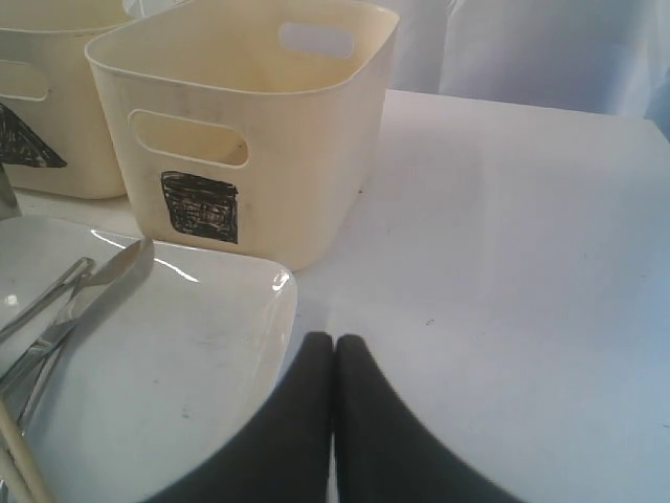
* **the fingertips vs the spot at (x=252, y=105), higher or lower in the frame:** lower
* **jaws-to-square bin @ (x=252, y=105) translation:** left by 1.7 inches, up by 1.4 inches, forward by 7.6 inches
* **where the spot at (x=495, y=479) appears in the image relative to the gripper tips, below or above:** below
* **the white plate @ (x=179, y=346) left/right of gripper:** left
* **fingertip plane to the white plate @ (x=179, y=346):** 7.0 inches
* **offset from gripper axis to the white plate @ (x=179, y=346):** left by 3.7 inches, down by 4.3 inches
